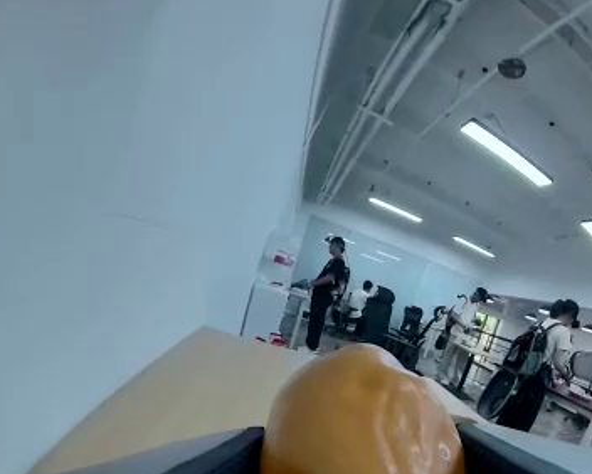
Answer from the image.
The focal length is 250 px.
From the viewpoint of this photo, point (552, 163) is 236.1 centimeters away.
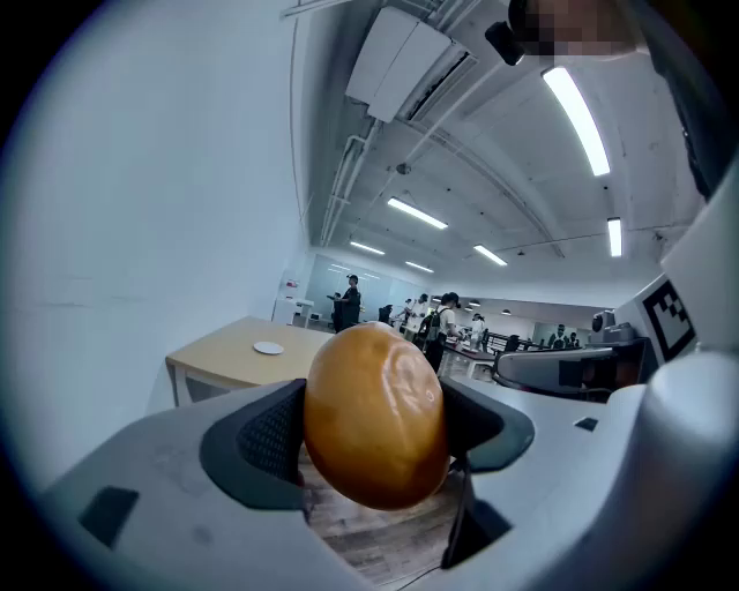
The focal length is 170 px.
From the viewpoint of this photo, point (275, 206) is 121.2 centimeters away.
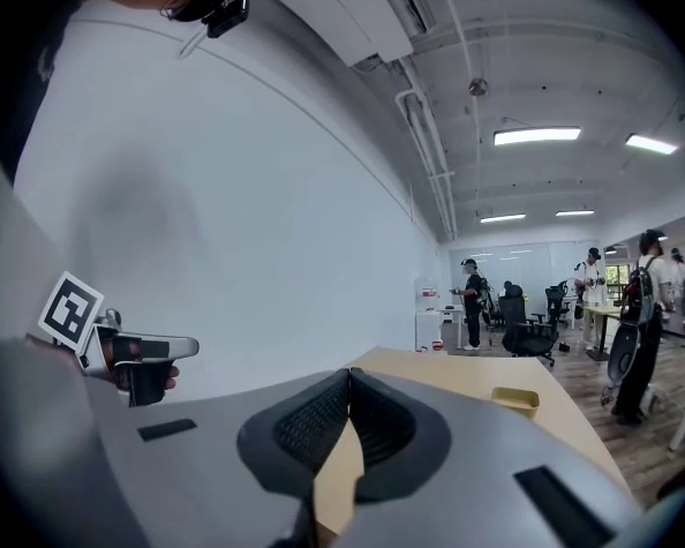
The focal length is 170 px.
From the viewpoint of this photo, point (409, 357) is 90.2 centimeters away.
